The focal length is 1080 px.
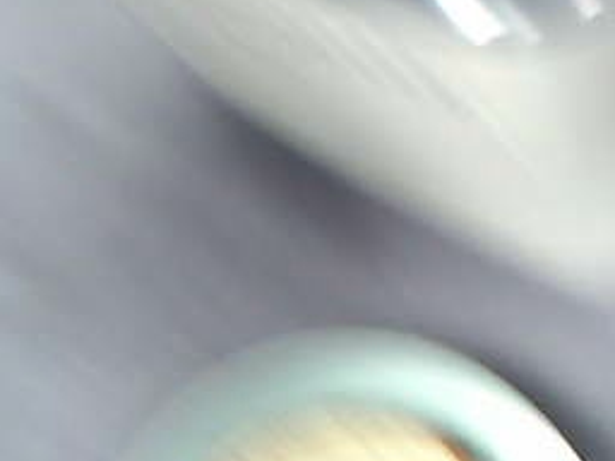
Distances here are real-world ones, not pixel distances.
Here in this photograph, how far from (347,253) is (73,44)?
20.4cm

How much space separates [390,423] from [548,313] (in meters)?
0.073

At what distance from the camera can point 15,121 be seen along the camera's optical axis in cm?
56.0

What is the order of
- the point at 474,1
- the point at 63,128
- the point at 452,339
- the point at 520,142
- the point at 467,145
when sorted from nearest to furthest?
the point at 474,1
the point at 520,142
the point at 467,145
the point at 452,339
the point at 63,128

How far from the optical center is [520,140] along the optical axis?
0.951ft

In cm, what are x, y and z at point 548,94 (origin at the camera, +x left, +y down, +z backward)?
(-5.9, -3.3, -26.5)

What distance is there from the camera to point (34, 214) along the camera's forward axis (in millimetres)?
530

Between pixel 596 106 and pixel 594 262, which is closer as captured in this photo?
pixel 596 106

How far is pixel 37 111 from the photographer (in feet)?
1.826

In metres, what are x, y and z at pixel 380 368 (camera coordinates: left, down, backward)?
(-0.029, 0.054, -0.420)

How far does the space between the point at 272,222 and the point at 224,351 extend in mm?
60

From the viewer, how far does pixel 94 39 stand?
1.837 feet

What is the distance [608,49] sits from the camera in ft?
0.826

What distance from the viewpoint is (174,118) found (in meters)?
0.518

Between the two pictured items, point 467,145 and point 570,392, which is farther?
point 570,392

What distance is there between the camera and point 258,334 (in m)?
0.451

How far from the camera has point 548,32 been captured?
24.7 centimetres

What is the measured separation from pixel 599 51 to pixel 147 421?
0.274 metres

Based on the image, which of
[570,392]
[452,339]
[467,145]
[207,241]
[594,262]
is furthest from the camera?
[207,241]

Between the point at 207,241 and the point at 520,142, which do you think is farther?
the point at 207,241

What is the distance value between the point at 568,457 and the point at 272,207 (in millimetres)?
178

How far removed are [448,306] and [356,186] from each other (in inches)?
2.80

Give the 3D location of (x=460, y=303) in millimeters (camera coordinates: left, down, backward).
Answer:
(-60, 29, -419)
